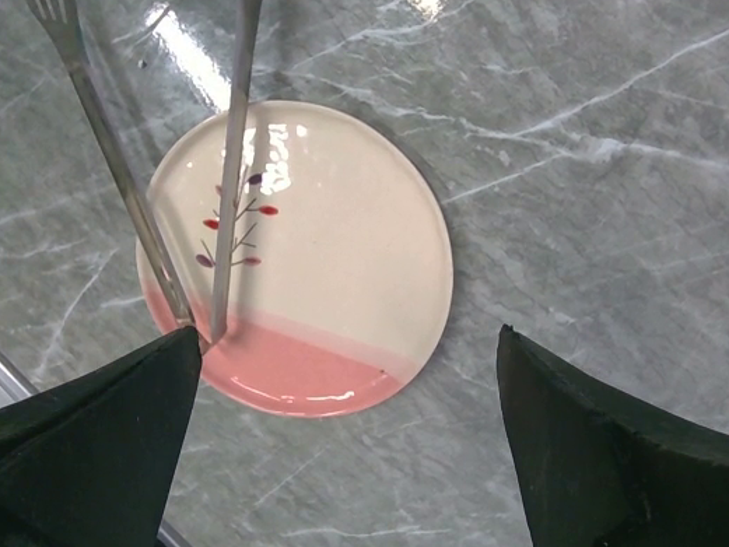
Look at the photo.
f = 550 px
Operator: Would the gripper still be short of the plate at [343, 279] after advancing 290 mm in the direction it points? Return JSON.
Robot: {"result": false}
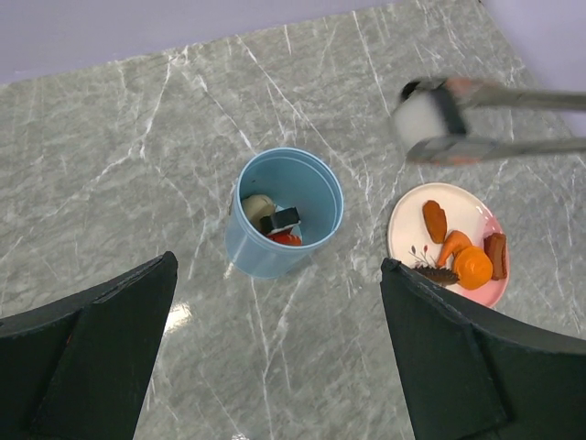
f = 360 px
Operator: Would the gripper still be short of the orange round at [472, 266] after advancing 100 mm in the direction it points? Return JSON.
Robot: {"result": true}
